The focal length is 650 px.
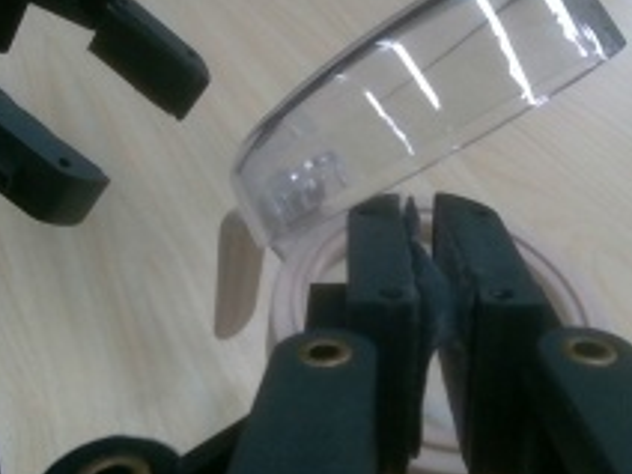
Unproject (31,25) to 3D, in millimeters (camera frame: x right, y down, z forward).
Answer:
(-177, -133, 409)

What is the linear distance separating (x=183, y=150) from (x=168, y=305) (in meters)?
0.101

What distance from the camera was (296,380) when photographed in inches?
2.55

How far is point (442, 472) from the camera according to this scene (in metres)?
0.122

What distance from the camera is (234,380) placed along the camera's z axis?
242 mm

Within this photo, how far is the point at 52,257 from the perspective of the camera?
0.908 feet

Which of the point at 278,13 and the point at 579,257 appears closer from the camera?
the point at 579,257

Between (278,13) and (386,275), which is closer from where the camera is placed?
(386,275)

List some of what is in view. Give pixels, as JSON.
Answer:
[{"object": "clear flip lid", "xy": [427, 93]}]

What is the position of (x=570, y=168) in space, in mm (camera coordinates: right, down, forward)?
(146, -39, 360)

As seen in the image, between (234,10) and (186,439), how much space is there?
0.324 meters

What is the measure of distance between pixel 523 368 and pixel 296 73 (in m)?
0.353

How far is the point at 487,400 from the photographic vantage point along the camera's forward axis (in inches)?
2.96

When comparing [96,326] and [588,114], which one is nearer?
[96,326]

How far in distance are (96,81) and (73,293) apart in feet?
0.514

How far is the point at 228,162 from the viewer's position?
334mm

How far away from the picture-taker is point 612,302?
0.286 meters

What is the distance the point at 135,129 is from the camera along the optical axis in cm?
34.4
